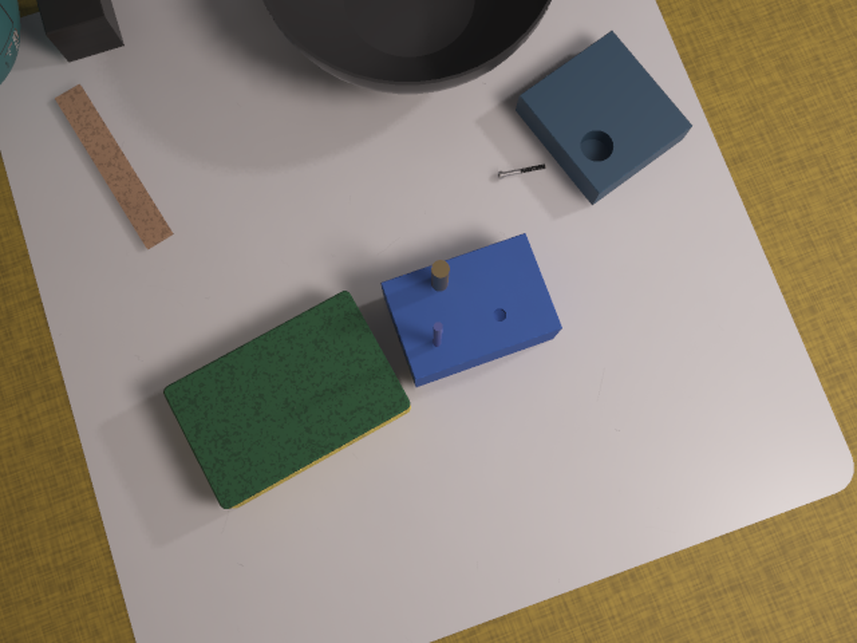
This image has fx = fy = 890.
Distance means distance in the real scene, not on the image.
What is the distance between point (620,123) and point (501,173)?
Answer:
7 centimetres
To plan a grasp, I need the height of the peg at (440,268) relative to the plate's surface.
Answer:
3 centimetres
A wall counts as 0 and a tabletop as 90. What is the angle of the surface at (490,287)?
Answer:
90 degrees
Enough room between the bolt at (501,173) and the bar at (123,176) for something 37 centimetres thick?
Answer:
no
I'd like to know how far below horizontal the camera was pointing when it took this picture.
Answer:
79 degrees
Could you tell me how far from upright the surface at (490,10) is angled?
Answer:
55 degrees
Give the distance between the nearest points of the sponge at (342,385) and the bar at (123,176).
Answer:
8 centimetres
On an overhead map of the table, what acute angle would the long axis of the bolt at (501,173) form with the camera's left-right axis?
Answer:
12 degrees
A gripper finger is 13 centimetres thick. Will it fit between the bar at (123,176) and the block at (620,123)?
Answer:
yes
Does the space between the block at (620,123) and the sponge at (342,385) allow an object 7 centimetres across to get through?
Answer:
yes
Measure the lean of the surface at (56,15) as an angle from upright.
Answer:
90 degrees
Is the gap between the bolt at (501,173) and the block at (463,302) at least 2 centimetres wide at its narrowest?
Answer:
yes
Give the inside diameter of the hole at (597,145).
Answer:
2 centimetres
